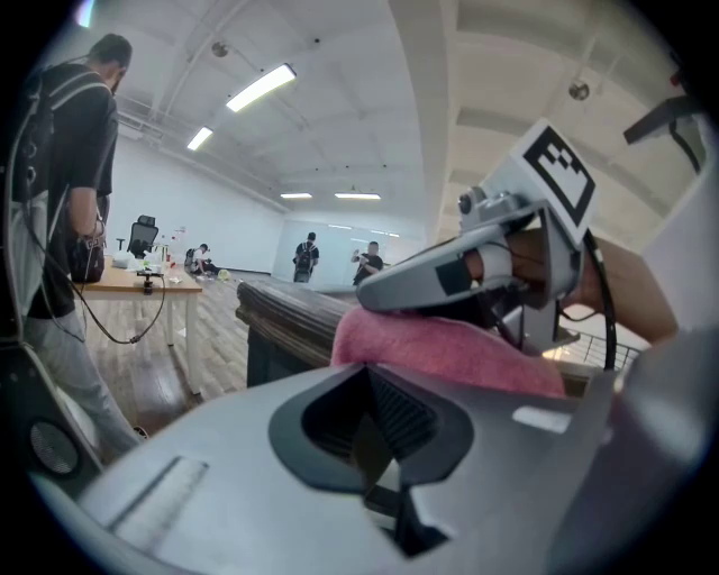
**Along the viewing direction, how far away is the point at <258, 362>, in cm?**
Roughly 16.7 centimeters.

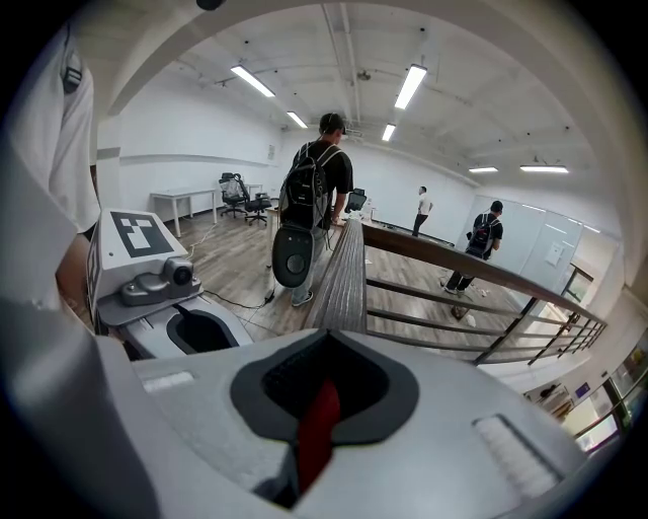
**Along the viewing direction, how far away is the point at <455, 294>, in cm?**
Roughly 197.7 centimeters.

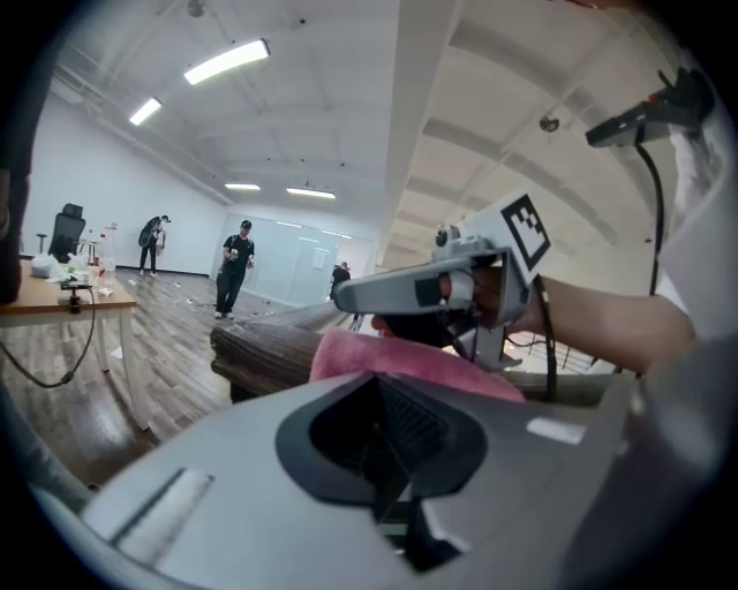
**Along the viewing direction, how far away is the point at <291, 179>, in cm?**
Roughly 434.5 centimeters.

